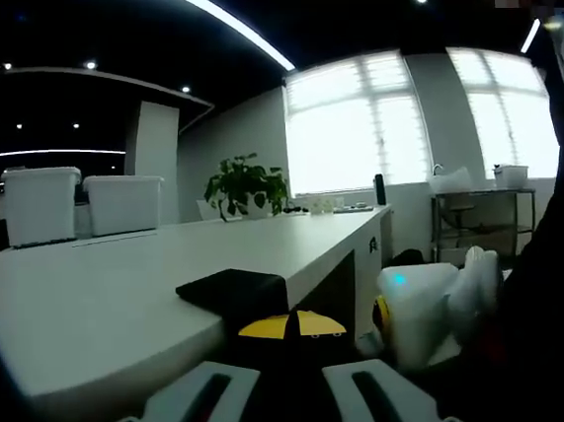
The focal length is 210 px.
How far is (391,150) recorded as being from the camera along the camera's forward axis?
2.035 meters

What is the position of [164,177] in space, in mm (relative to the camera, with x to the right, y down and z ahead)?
(-1793, -502, 2779)

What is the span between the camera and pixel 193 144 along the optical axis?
383.1 cm

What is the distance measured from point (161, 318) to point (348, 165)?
246.9 cm

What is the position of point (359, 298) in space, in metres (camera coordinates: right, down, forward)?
(0.139, 0.159, 0.336)

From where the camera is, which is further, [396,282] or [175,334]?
[396,282]

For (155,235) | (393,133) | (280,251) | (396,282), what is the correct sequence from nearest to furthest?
(396,282) → (280,251) → (155,235) → (393,133)

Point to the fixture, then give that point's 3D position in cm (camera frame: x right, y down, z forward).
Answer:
(234, 290), at (-2.6, 4.3, 10.5)

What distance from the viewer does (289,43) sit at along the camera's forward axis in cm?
221.3

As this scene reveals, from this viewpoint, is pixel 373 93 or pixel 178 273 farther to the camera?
pixel 373 93

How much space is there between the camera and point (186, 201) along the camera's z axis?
3977mm

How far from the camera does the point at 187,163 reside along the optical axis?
3937 mm

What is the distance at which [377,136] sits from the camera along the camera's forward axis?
2104 millimetres

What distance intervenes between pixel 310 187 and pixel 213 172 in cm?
183.8

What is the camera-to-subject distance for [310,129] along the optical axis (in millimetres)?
2552

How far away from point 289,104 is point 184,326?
3062 mm

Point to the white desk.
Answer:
(88, 307)

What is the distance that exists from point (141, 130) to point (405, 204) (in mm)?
3604

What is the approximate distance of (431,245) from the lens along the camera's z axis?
1802 millimetres
